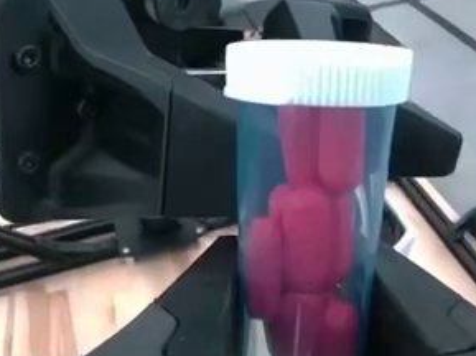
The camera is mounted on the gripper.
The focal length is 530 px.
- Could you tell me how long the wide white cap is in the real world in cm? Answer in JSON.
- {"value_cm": 2.7}
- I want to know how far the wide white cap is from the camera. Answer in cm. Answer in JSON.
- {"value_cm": 7.2}
